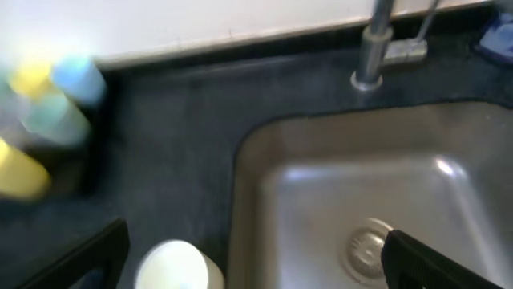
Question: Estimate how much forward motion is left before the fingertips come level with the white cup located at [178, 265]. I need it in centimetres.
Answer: 10.5

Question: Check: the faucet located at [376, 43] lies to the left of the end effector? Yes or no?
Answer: No

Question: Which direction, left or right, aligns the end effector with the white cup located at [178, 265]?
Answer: left

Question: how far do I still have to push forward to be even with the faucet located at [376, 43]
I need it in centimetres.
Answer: 30.3

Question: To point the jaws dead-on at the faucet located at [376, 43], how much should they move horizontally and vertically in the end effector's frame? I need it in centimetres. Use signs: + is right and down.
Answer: 15.6, -3.0

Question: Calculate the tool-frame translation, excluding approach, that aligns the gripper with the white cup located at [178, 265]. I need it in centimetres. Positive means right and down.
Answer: -8.2, 16.2

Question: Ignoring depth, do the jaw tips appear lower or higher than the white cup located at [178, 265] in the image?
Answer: Higher

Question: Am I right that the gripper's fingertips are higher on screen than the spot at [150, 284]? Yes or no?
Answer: Yes

